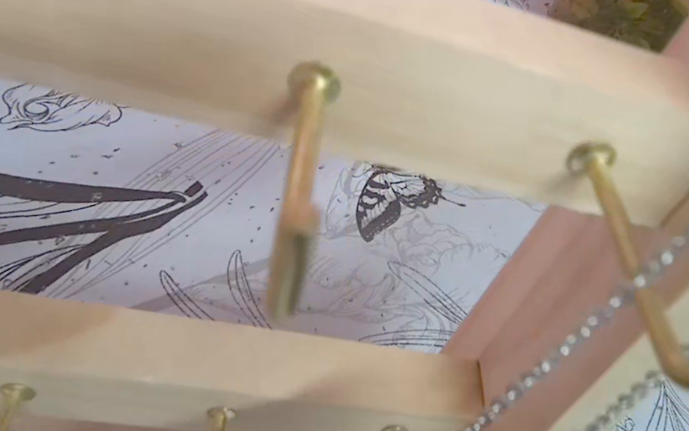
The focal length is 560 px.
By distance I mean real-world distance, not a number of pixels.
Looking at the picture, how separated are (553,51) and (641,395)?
0.062 metres

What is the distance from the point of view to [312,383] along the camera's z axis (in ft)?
0.402

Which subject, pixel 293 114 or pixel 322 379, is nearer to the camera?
pixel 293 114

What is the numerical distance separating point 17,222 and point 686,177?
9.64 inches

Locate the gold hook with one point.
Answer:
(650,313)

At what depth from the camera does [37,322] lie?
123 millimetres

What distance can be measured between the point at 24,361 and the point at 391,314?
0.164 m

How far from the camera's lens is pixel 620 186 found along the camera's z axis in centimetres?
7.3

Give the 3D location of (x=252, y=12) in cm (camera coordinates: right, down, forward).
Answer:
(-1.0, -2.1, 6.3)

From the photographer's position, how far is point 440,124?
0.069 meters

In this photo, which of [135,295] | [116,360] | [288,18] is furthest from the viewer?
[135,295]

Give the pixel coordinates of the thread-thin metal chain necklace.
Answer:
(521, 382)

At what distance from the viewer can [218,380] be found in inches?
4.79

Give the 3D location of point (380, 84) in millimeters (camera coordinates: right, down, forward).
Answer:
(5, -15, 67)

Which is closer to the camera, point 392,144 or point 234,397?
point 392,144

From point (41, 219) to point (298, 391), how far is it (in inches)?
6.74

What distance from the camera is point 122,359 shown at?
0.122 metres

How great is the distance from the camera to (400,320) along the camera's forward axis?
26.0 cm

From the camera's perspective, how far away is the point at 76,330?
124 mm
